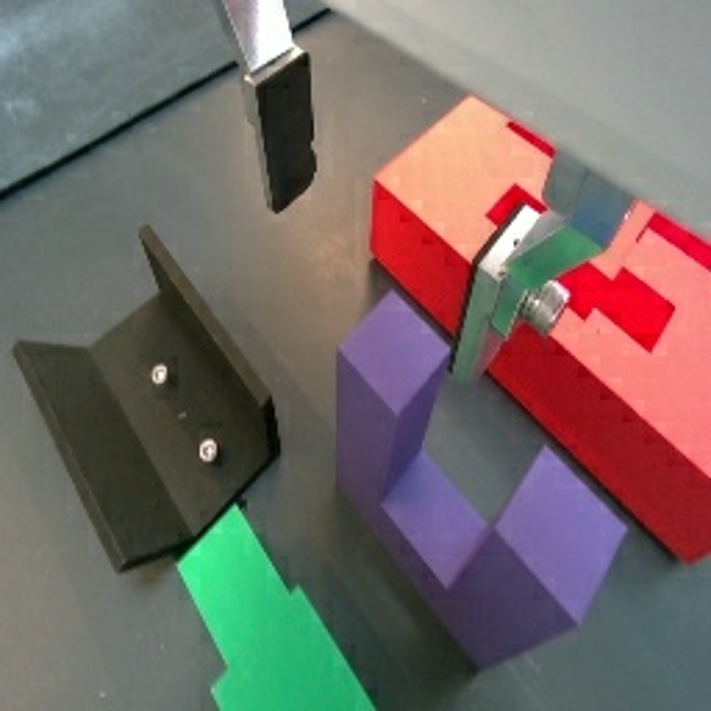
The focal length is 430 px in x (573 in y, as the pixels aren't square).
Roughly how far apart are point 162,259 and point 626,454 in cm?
25.9

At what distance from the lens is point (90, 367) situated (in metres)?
0.26

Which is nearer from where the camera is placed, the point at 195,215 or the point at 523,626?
the point at 523,626

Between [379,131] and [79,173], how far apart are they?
0.813 ft

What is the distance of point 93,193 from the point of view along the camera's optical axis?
33.6 cm

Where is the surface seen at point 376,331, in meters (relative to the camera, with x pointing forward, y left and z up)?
(0.163, -0.011, 0.007)

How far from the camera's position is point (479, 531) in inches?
7.76

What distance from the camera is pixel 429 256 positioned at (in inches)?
10.43

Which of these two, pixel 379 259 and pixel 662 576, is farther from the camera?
pixel 379 259

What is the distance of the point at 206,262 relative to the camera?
308 mm

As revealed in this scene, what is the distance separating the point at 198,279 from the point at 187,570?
0.17 metres

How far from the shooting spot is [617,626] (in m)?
0.21

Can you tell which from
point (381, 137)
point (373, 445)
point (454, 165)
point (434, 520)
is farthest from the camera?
point (381, 137)

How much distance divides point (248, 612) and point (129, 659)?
0.254 feet

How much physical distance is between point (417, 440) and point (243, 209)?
210mm

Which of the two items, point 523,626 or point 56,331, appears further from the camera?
point 56,331

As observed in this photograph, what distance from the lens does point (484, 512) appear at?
0.24 metres

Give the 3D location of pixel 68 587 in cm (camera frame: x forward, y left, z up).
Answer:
(21.5, 14.0, -8.7)

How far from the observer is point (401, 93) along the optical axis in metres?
0.40

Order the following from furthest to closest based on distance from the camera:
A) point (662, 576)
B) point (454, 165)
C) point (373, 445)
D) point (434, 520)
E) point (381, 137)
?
point (381, 137) → point (454, 165) → point (662, 576) → point (434, 520) → point (373, 445)

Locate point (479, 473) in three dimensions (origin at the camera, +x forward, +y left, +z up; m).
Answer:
(0.246, -0.075, -0.051)

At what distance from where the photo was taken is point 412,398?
0.15 meters

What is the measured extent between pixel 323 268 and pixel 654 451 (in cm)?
20.9
